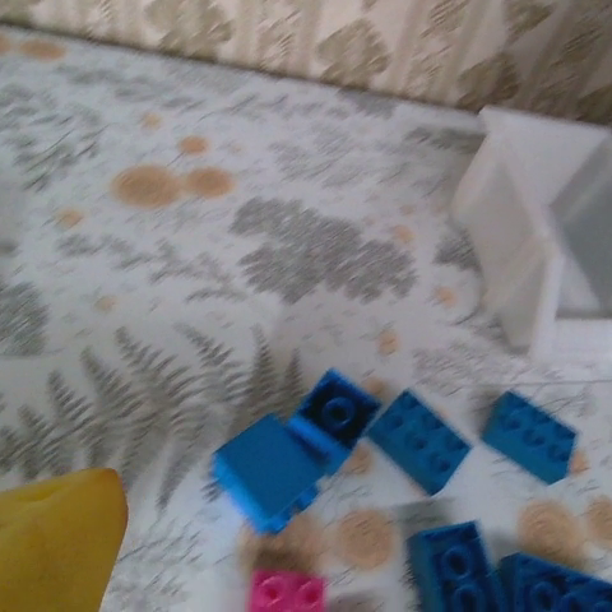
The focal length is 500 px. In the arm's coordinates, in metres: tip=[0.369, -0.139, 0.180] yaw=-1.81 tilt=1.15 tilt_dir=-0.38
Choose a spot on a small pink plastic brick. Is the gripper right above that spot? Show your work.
Small pink plastic brick: pixel (278, 592)
Spot straight below the gripper: (268, 599)
Gap right in the image ≈ 0.003 m
Gap up in the image ≈ 0.003 m
Image right, in the arm's axes = (cos(yaw), sin(yaw)) = (cos(-1.81), sin(-1.81)) = (-0.237, -0.972)
Image up, in the arm's axes = (-sin(yaw), cos(yaw)) = (0.972, -0.237)
Move = gap right · image right + gap up · image up = 0.003 · (-0.237, -0.972) + 0.003 · (0.972, -0.237) = (0.002, -0.004) m
New position = tip + move = (0.369, -0.139) + (0.002, -0.004) = (0.371, -0.143) m
Length of the move = √(0.002² + (-0.004)²) = 0.004 m
Lined up (within 0.02 m)? 0.004 < 0.02, so yes
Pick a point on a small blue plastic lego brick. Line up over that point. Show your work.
Small blue plastic lego brick: pixel (409, 432)
Spot straight below the gripper: (268, 599)
Gap right in the image ≈ 0.065 m
Gap up in the image ≈ 0.079 m
Image right, in the arm's axes = (cos(yaw), sin(yaw)) = (cos(-1.81), sin(-1.81)) = (-0.237, -0.972)
Image up, in the arm's axes = (-sin(yaw), cos(yaw)) = (0.972, -0.237)
Move = gap right · image right + gap up · image up = 0.065 · (-0.237, -0.972) + 0.079 · (0.972, -0.237) = (0.061, -0.082) m
New position = tip + move = (0.369, -0.139) + (0.061, -0.082) = (0.430, -0.221) m
Length of the move = √(0.061² + (-0.082)²) = 0.102 m
Lined up before moving (within 0.02 m)? 0.102 ≥ 0.02, so no
